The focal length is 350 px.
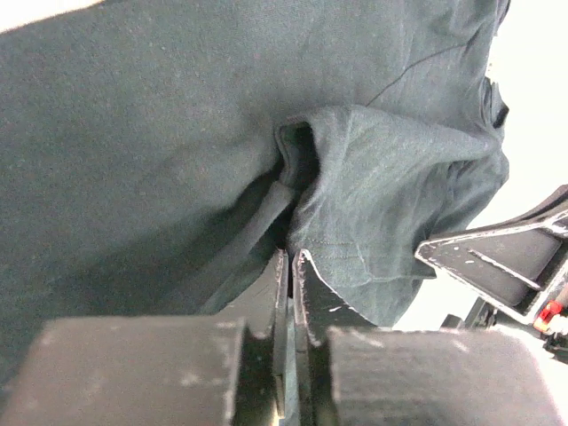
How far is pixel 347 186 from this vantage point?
0.186m

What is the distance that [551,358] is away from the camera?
39.0cm

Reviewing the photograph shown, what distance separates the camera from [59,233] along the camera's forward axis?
103mm

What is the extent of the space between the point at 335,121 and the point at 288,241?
58mm

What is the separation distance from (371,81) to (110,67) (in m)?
0.136

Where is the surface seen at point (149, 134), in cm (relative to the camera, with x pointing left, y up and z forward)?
(4.4, 2.5, 11.0)

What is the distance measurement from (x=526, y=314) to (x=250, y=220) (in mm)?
194

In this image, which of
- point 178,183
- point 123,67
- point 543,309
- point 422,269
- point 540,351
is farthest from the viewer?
point 540,351

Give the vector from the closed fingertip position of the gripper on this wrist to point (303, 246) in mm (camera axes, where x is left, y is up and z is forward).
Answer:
(-7, 3, 22)

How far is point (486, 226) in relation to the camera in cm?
24.3

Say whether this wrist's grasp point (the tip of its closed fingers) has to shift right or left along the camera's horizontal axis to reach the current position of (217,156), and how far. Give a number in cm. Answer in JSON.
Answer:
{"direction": "left", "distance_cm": 2.7}

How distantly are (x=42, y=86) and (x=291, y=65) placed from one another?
9.3 cm

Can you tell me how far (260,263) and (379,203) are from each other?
0.318ft

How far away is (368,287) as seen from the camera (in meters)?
0.232

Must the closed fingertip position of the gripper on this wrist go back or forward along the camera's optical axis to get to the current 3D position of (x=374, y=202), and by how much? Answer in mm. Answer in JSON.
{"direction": "forward", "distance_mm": 67}

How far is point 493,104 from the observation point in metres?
0.318

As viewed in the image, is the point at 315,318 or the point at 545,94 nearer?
the point at 315,318

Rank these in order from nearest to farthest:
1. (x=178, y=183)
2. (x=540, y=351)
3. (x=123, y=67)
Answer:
1. (x=123, y=67)
2. (x=178, y=183)
3. (x=540, y=351)

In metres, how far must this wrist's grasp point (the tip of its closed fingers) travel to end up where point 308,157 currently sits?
0.046

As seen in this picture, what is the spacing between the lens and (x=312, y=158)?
6.21 inches

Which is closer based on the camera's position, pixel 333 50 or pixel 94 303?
pixel 94 303

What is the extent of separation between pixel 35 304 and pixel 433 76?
246 millimetres

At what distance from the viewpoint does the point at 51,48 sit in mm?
86

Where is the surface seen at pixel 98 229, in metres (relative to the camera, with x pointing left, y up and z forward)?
(0.061, -0.005, 0.110)

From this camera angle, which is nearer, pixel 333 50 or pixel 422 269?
pixel 333 50

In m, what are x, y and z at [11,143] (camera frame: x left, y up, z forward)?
(0.070, 0.018, 0.087)

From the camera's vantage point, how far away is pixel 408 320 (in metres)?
0.295
